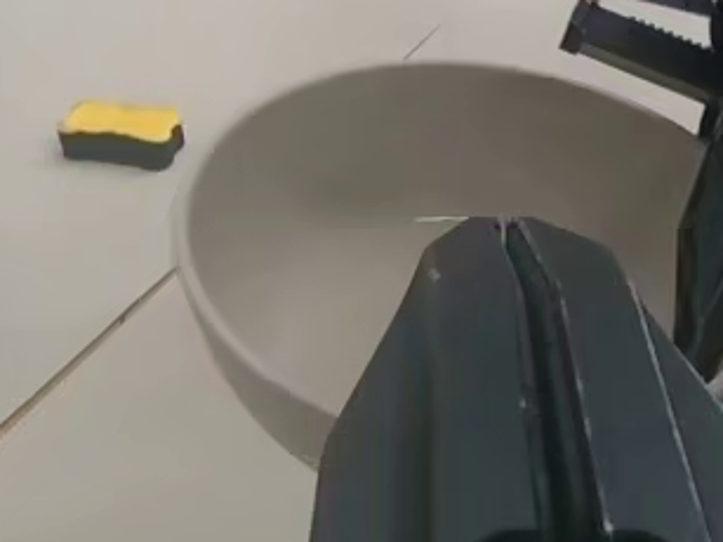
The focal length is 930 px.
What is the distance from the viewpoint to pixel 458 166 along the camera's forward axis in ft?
0.79

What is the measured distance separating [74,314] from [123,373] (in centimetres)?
4.4

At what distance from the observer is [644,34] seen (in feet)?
0.68

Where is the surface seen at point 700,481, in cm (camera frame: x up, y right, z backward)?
(-1.4, 2.3, -6.1)

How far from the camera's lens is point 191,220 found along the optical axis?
7.77 inches

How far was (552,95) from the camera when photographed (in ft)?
0.76

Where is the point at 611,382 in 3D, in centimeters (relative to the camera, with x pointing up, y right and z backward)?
(-0.8, 1.8, -6.6)

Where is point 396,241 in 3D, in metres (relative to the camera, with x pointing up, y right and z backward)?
(0.008, 0.009, -0.237)

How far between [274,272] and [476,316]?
0.15 meters

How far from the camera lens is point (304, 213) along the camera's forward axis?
0.748 ft

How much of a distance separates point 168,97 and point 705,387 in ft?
1.73

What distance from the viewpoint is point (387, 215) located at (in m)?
0.24

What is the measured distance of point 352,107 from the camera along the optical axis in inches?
9.14

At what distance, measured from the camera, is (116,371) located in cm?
39.1

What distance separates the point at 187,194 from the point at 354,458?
0.14 m

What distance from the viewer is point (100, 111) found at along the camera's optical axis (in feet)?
1.68
